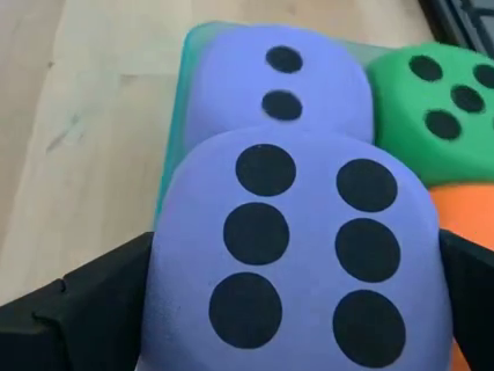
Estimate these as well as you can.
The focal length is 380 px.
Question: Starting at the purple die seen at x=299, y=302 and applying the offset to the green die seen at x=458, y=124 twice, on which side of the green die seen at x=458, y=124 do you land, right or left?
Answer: right

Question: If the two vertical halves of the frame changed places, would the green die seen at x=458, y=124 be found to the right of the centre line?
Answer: no

